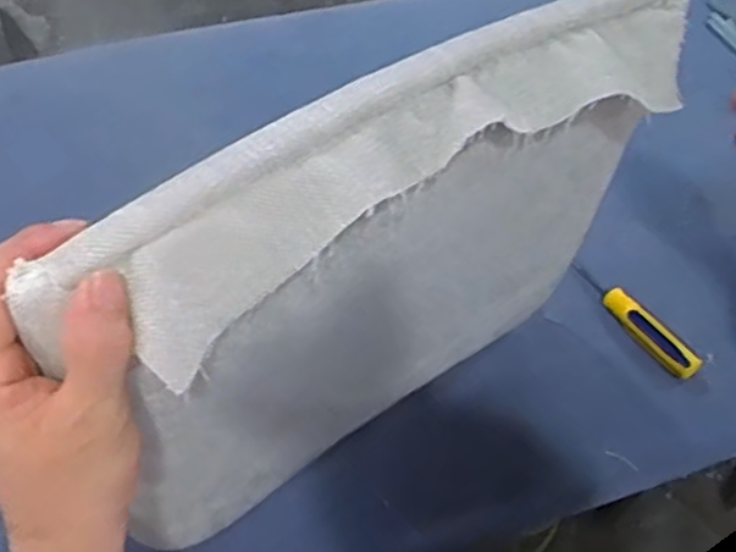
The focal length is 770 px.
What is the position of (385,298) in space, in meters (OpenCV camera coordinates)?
(0.011, 0.014, 0.485)

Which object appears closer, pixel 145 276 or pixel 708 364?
pixel 145 276

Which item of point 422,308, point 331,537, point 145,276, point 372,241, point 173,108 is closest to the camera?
point 145,276

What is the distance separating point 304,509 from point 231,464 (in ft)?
0.533

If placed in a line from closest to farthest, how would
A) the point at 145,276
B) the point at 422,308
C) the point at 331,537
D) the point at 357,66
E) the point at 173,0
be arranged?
the point at 145,276
the point at 422,308
the point at 331,537
the point at 357,66
the point at 173,0

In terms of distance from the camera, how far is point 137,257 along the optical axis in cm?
32.7

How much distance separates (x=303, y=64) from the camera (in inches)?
41.51

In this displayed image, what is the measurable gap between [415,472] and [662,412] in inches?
9.69

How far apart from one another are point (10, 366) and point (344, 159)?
0.175 meters

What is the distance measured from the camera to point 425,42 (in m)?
1.133

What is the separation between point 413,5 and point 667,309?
619 mm

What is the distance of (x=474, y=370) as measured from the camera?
0.727 m

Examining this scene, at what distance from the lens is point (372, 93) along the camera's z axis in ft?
1.284

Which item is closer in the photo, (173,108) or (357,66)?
(173,108)

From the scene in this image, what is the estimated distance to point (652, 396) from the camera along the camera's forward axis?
0.736 meters

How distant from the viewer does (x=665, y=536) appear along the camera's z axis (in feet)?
4.079

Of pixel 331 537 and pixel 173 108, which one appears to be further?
pixel 173 108

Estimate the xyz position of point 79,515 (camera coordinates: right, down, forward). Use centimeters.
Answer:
(-12.2, 10.2, 32.7)

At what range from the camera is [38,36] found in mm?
1396

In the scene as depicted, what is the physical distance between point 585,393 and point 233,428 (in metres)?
0.393

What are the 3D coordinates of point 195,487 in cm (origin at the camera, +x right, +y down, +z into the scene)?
(-11.3, 13.9, 50.5)

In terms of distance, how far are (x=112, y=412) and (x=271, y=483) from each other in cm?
29.4

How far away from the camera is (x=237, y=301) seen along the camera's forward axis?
356mm
